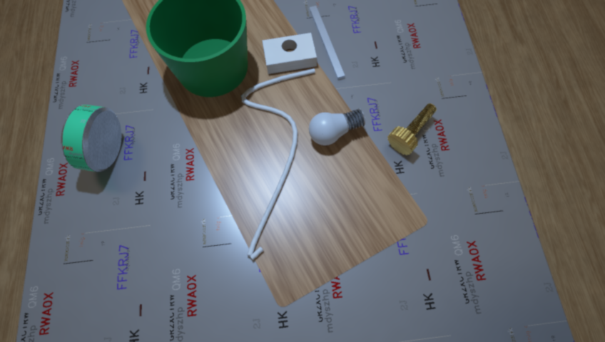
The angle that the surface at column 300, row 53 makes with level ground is 0°.
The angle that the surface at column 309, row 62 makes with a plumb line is 1°.
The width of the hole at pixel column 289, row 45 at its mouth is 23 millimetres.
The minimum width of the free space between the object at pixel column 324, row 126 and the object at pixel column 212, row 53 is 127 millimetres.
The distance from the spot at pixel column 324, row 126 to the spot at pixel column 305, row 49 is 145 millimetres.
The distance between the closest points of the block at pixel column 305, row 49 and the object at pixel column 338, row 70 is 17 millimetres.
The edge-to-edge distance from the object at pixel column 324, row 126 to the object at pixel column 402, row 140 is 34 millimetres.
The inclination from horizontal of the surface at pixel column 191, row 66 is 84°.
